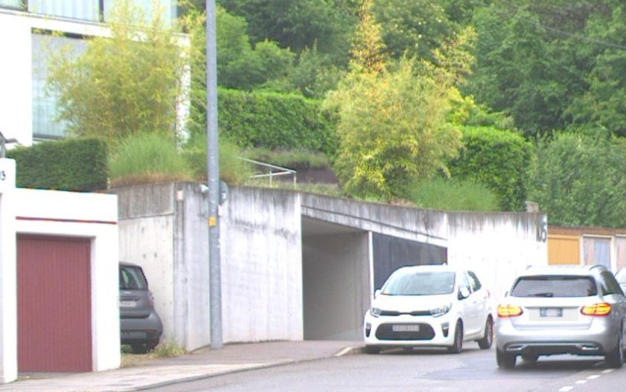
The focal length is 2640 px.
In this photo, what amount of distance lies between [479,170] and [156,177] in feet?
76.0

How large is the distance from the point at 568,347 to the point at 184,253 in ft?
33.0

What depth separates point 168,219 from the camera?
4459 centimetres

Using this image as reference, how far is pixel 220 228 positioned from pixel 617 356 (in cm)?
975

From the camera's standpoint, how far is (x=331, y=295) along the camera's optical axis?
56268 mm

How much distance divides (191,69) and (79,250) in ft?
30.7

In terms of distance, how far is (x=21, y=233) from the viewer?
1378 inches

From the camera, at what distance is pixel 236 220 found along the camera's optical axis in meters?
44.4

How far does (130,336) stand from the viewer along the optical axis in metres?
40.1

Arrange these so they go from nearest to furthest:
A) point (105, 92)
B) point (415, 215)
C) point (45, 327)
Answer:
point (45, 327) → point (105, 92) → point (415, 215)

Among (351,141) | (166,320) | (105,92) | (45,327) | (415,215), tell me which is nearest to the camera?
(45,327)

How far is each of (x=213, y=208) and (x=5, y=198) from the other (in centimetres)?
918

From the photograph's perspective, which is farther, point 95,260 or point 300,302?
point 300,302

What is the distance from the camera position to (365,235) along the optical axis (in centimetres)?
5562

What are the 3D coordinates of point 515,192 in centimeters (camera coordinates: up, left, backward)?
(9, -514, -6707)

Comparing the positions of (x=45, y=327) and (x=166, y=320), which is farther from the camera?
(x=166, y=320)

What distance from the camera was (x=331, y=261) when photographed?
5631 centimetres

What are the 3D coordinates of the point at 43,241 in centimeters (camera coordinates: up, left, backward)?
(-67, 397, -3925)

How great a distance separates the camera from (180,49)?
48.3 metres

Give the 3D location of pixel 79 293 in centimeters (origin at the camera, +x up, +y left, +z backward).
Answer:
(-145, 348, -3966)

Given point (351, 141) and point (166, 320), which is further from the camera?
point (351, 141)

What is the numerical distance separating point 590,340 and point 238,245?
987cm

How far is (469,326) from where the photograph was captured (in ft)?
144
